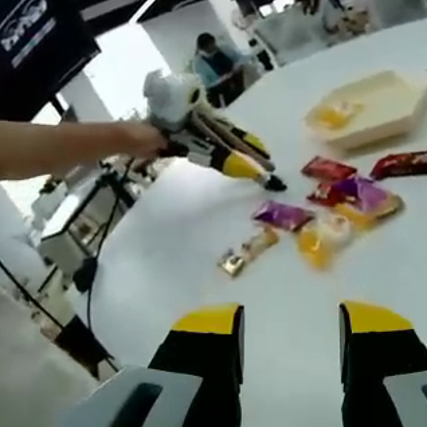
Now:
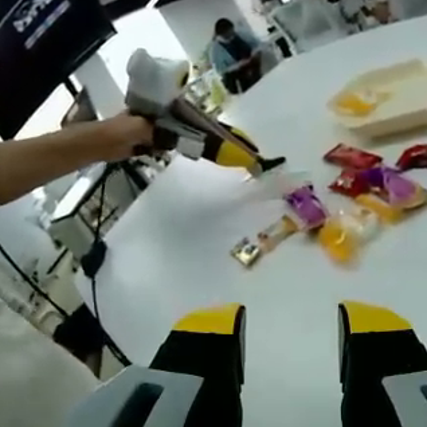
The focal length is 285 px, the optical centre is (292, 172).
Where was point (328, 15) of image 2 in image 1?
[308, 27]
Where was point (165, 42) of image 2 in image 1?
[152, 58]
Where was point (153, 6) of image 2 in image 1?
[136, 21]
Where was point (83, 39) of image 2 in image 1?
[69, 57]
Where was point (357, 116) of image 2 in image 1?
[333, 128]
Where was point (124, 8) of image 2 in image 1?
[106, 24]
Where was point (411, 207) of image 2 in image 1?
[383, 214]
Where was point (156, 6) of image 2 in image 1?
[139, 21]
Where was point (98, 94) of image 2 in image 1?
[84, 113]
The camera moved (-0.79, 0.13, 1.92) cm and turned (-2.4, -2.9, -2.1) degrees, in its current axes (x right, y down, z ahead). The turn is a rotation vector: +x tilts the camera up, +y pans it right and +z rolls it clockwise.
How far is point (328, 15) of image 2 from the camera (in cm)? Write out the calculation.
Same point in image 1: (308, 27)
Lens distortion: too large to triangulate
Depth ≈ 173.1 cm
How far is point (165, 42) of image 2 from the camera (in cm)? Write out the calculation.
Same point in image 1: (152, 58)
Lens distortion: too large to triangulate
Depth ≈ 431.9 cm
